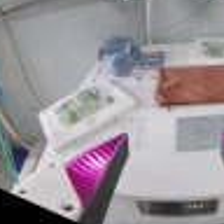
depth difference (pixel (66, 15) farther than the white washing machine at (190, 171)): 48 centimeters
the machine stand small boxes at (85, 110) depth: 52 centimeters
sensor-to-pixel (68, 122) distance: 50 centimeters
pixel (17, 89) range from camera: 126 centimeters
